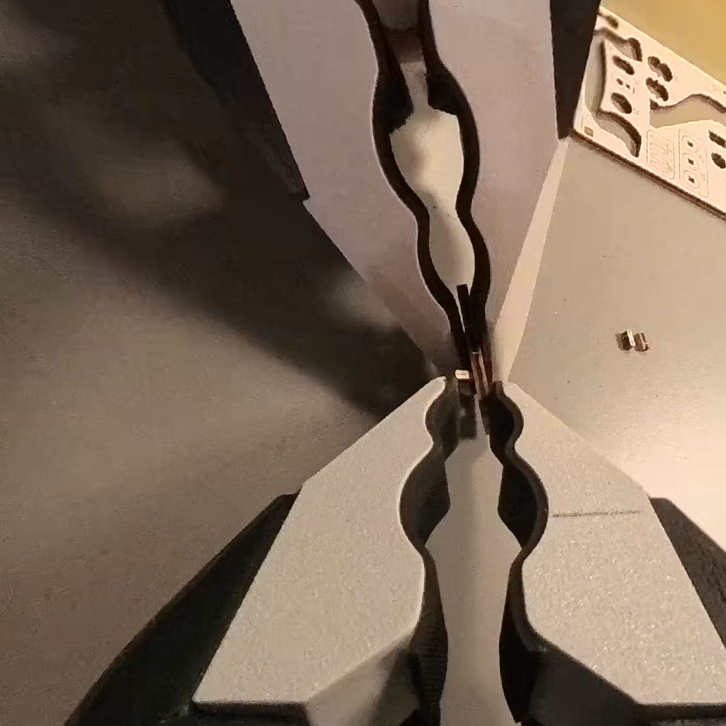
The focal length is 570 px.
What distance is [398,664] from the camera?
0.065 meters

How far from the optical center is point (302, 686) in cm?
6.4

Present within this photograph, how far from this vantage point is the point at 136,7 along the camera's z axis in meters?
0.195

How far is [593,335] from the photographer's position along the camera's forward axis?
18.9 cm

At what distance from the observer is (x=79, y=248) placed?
15.6 cm

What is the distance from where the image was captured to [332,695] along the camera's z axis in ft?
0.205

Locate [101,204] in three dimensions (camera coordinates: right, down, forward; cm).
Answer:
(-6.1, -3.6, 16.3)

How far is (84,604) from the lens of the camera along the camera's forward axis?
12.1 centimetres

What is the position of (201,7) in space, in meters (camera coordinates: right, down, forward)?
(-0.029, -0.068, 0.132)

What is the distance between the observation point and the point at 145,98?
18.1 cm

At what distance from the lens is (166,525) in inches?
5.16
